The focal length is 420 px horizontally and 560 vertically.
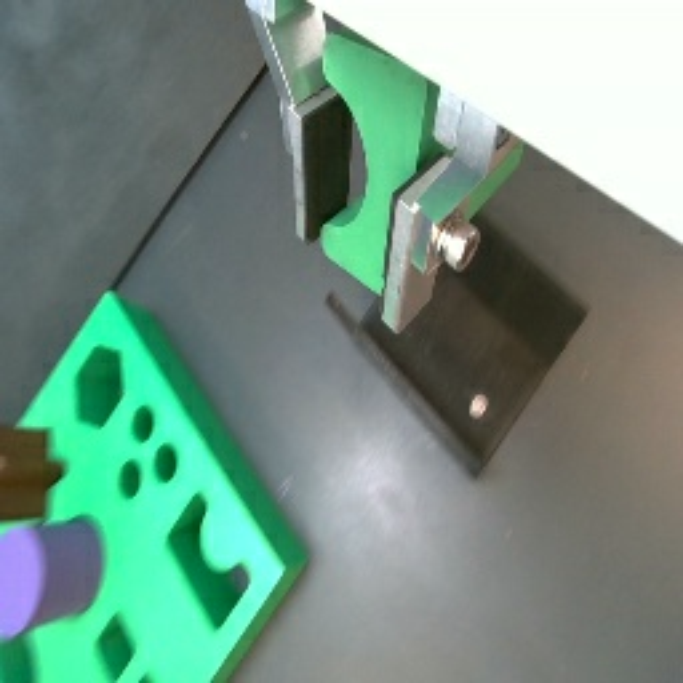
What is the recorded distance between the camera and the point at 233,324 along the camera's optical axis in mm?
366

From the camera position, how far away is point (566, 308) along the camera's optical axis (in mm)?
260

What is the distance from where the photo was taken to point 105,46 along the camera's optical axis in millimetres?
354

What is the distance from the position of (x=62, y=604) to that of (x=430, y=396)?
27.1 centimetres

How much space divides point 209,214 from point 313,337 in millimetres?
144

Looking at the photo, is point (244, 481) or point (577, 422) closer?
point (577, 422)

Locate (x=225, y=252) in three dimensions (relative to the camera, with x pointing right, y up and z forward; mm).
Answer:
(-99, 63, 382)

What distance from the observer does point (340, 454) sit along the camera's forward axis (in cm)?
32.0

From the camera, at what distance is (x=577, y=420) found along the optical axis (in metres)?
0.278

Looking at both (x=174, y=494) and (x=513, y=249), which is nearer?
(x=513, y=249)

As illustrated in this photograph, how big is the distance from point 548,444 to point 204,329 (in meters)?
0.284

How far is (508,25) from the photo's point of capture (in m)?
0.066

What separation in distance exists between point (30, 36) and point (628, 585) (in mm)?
528

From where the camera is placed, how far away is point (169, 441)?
307 millimetres

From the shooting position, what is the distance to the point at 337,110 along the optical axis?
0.135 metres

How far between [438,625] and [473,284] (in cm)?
17.9

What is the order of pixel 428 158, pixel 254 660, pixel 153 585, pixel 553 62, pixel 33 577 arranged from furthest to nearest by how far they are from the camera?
pixel 254 660 > pixel 153 585 > pixel 33 577 > pixel 428 158 > pixel 553 62

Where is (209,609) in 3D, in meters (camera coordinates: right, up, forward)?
(-0.085, -0.136, 0.283)

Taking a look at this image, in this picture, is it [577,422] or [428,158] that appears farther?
[577,422]

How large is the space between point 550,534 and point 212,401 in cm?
26.7

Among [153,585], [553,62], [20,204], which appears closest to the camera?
[553,62]

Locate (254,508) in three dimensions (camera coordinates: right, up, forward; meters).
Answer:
(-0.055, -0.087, 0.294)

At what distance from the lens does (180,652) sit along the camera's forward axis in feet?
0.905
